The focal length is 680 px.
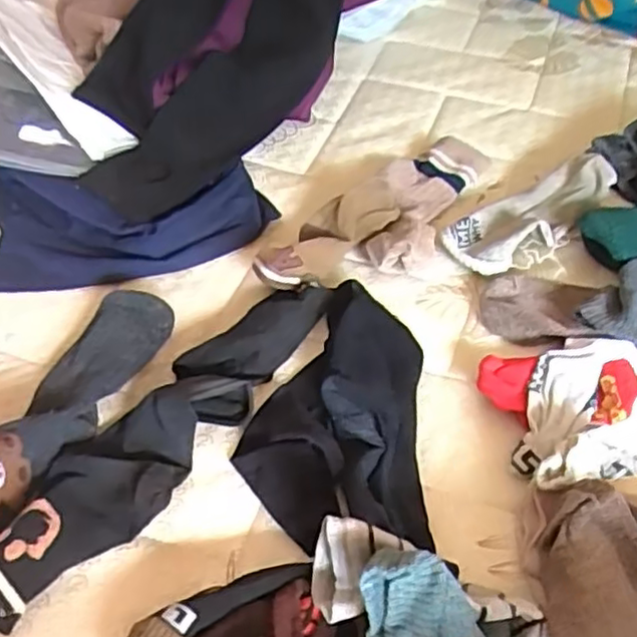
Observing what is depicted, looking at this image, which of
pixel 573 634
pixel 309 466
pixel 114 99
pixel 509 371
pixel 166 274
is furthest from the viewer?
pixel 114 99

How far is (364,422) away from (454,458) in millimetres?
75

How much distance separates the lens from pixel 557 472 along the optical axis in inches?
17.64

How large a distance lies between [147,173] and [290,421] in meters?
0.316

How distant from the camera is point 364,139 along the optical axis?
76.5 cm

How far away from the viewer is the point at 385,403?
52.1cm

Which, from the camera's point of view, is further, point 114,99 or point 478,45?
point 478,45

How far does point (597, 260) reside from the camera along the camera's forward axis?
2.113ft

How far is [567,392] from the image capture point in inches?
20.50

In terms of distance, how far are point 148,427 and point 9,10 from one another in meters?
0.531

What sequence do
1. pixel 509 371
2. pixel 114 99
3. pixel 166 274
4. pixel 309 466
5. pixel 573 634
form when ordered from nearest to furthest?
pixel 573 634 < pixel 309 466 < pixel 509 371 < pixel 166 274 < pixel 114 99

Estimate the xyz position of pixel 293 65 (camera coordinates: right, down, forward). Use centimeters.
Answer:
(-2.5, -26.0, 72.5)

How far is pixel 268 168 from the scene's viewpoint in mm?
744

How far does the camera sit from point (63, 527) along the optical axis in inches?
19.01

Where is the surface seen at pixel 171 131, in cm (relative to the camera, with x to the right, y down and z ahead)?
(-14.6, -18.5, 70.6)

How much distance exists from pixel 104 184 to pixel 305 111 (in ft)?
0.747

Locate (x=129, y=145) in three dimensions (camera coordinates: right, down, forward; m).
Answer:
(-0.189, -0.173, 0.713)

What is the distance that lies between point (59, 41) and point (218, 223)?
31.0 cm

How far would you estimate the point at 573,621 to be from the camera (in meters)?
0.386

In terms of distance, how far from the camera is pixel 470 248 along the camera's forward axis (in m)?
0.637

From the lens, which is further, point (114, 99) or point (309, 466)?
point (114, 99)

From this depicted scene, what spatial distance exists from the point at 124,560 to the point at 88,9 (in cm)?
55.7

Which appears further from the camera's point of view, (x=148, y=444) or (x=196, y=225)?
(x=196, y=225)
